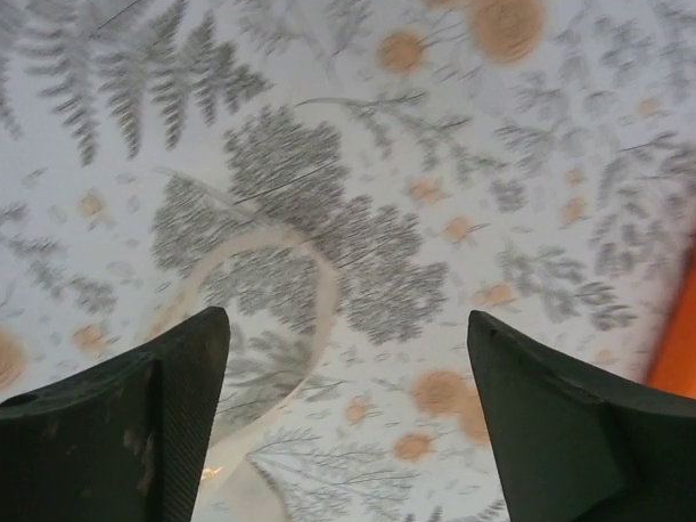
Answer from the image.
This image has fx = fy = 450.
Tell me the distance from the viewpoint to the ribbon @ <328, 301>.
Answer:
23.8 centimeters
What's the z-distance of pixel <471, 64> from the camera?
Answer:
22.1 centimeters
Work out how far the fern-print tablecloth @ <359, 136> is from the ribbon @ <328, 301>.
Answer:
8.6 centimeters
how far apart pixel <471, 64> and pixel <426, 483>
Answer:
24.6 centimeters
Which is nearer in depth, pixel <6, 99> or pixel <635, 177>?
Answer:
pixel <6, 99>
